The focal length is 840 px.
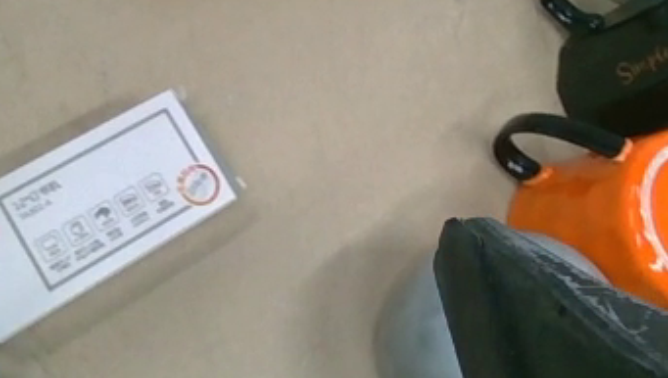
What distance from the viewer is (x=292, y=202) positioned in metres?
0.40

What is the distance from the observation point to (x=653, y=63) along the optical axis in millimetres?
422

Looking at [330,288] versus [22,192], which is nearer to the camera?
[22,192]

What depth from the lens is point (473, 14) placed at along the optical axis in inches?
18.33

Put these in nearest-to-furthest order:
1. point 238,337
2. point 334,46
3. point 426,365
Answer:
1. point 426,365
2. point 238,337
3. point 334,46

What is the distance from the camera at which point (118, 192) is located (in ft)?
1.09

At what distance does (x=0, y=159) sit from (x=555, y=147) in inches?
11.25

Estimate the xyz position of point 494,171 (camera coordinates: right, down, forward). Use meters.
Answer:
(0.082, -0.010, 0.449)

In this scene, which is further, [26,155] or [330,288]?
[330,288]

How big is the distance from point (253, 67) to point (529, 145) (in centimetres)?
15.7

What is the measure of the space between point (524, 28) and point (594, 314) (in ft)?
1.29

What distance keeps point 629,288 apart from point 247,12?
0.704ft

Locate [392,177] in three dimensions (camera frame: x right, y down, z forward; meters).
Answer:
(0.028, -0.007, 0.424)

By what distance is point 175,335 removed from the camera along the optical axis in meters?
0.36

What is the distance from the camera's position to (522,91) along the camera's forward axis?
0.47 meters

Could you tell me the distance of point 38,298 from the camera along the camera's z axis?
0.31 metres

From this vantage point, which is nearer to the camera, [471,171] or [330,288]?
[330,288]

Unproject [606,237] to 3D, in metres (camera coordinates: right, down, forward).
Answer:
(0.115, 0.020, 0.379)

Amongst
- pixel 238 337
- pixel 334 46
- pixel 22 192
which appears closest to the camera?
pixel 22 192

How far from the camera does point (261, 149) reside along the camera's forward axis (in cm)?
39.9

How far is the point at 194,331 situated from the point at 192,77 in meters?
0.12

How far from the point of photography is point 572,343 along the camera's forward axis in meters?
0.11

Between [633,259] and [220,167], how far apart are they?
0.598ft
